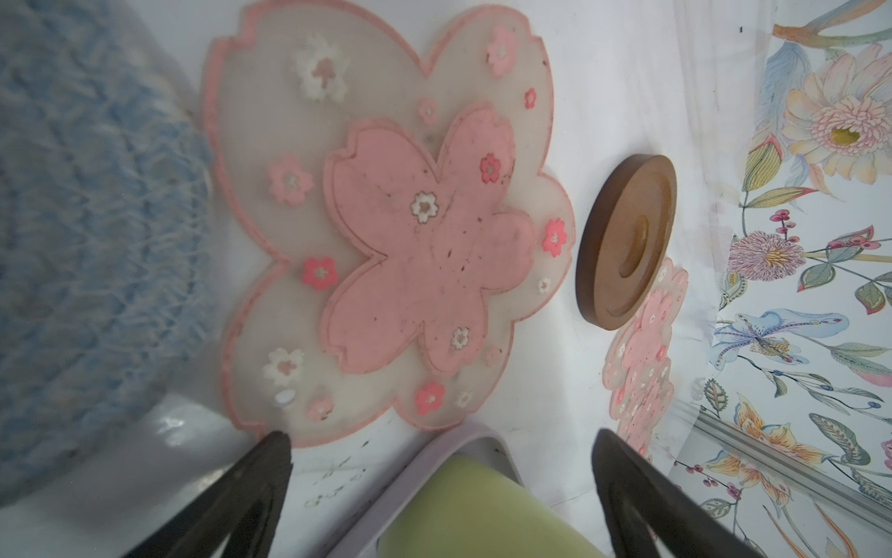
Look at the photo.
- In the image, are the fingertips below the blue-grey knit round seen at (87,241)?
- yes
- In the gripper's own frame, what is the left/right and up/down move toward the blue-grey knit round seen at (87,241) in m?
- left 0.066 m, up 0.066 m
